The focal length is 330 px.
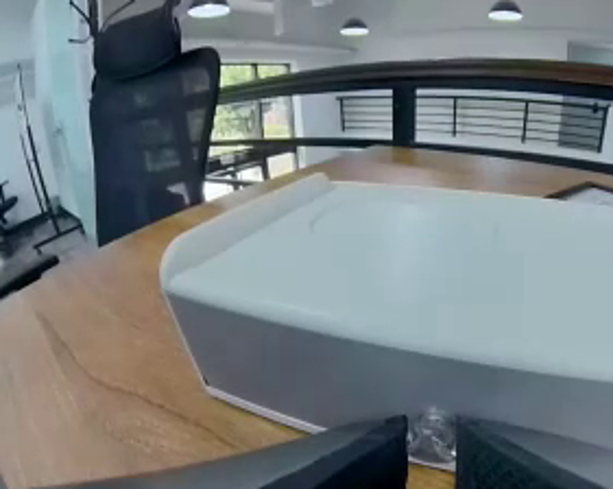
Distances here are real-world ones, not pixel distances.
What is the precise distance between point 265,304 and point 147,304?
0.203 metres

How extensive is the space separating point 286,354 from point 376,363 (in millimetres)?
34

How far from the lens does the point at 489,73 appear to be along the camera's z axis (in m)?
0.649

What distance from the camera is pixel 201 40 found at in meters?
4.861

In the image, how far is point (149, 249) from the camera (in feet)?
1.277

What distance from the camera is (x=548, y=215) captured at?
5.04 inches

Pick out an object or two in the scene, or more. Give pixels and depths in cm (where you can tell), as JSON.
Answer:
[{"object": "small clear knob", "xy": [433, 435]}, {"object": "box", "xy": [478, 282], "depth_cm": 10.8}]

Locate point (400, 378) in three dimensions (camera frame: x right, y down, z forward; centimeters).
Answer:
(3.0, 4.7, 10.6)

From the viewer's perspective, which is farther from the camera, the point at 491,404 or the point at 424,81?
the point at 424,81

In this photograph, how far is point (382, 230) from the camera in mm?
149

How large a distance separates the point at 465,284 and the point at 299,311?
0.200ft

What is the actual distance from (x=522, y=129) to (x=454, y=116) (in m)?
1.311

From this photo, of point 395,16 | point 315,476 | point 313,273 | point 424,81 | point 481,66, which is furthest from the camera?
point 395,16

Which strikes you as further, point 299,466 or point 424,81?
point 424,81

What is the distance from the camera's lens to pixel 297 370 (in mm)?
125

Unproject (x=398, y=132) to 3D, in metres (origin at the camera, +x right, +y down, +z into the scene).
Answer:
(0.243, -0.324, 0.889)

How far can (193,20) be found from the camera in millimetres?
4566

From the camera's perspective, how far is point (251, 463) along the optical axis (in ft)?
0.238
